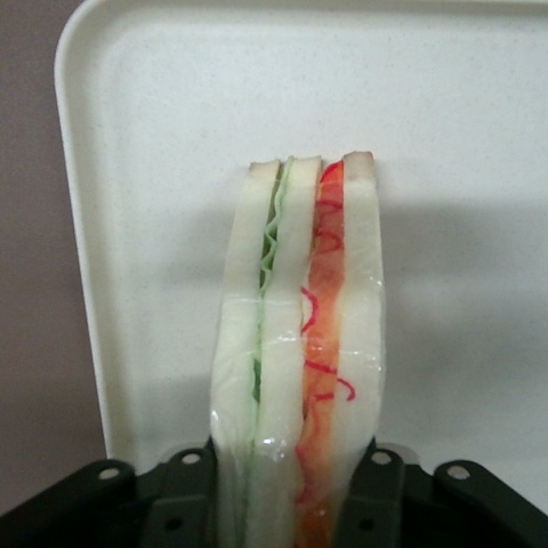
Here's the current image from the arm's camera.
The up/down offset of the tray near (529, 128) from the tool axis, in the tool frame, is 0.109m up.
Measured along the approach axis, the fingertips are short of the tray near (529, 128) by 0.028m.
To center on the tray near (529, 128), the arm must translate right.
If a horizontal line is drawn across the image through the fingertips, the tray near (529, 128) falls above it.
